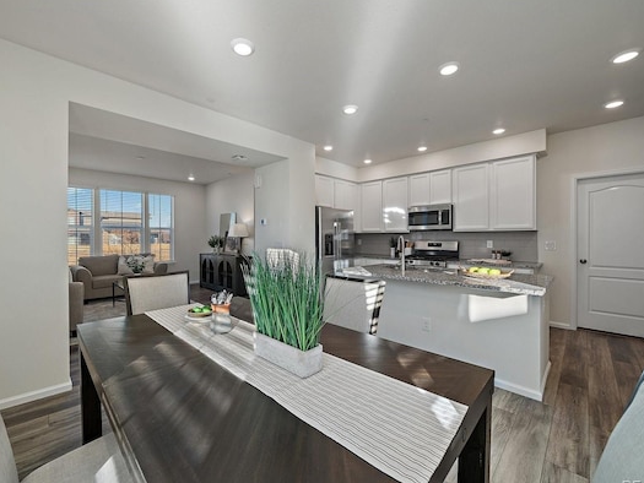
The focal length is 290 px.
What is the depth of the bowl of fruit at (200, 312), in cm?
165.1
